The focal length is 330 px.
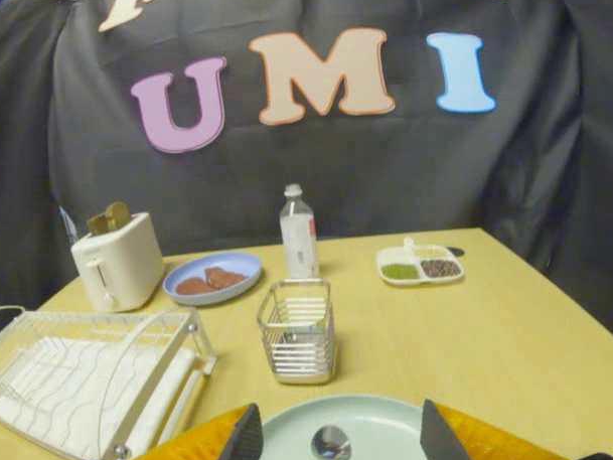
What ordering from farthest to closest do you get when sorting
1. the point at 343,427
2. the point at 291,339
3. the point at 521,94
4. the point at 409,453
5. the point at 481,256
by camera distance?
the point at 521,94, the point at 481,256, the point at 291,339, the point at 343,427, the point at 409,453

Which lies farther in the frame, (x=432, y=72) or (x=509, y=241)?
(x=509, y=241)

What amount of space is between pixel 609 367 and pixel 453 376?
0.788 feet

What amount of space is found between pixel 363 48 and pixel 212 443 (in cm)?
95.6

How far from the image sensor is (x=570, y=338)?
340mm

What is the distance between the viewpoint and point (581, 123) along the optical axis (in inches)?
27.94

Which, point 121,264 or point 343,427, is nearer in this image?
point 343,427

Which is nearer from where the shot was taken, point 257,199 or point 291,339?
point 291,339

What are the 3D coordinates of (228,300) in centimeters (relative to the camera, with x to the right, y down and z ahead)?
(-14.7, 14.6, 59.1)

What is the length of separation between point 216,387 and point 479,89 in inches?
39.15

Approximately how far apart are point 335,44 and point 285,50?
0.438 feet

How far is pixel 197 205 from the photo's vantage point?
932 millimetres

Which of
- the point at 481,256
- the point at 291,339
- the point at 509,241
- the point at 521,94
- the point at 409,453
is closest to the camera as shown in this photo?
the point at 409,453

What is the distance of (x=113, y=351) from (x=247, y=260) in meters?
0.36

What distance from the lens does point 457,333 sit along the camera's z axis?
0.41 meters

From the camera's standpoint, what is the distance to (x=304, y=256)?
61.0 centimetres

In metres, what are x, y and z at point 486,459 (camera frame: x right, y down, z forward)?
(0.057, 0.083, 0.069)

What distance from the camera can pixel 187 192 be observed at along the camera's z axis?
923 millimetres

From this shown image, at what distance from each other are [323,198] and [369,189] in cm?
12.8

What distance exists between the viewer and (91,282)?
548mm

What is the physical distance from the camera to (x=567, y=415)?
223 millimetres

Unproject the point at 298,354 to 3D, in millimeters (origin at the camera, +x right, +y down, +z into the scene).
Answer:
(-12, 168, 365)

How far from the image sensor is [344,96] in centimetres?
81.0
